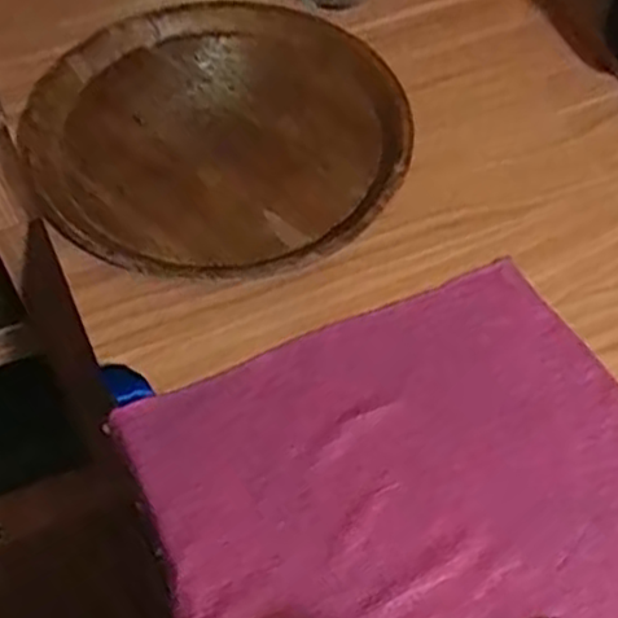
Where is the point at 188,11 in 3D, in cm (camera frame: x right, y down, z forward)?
(-10.1, -24.4, 76.6)

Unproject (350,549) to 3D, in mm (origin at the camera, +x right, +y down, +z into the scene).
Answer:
(26, 147, 519)

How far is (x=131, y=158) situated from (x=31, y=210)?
3.60 inches

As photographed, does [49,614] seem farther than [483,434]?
Yes

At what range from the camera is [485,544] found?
1.720 ft

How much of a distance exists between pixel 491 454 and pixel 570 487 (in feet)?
0.174

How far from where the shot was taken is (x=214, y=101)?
0.746 m

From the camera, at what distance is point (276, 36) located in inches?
30.36

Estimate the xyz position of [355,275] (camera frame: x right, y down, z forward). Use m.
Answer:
(0.033, -0.022, 0.632)

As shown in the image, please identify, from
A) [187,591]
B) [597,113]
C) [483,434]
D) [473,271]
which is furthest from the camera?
[597,113]

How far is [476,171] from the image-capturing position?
2.253 feet

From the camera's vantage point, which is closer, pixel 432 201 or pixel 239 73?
pixel 432 201

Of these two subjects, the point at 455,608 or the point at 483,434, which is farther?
the point at 483,434

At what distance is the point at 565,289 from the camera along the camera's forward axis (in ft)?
2.075

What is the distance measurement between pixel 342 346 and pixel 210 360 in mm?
92

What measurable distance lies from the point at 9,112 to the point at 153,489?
1.176 ft

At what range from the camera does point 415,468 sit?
0.554m

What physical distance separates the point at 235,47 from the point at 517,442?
1.364 ft

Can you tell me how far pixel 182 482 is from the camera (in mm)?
548

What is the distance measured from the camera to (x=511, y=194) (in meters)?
0.678

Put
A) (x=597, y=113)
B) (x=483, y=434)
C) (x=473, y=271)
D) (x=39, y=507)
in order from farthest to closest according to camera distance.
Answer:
(x=39, y=507), (x=597, y=113), (x=473, y=271), (x=483, y=434)

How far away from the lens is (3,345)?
2.724 ft

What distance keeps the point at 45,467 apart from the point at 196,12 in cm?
61.4
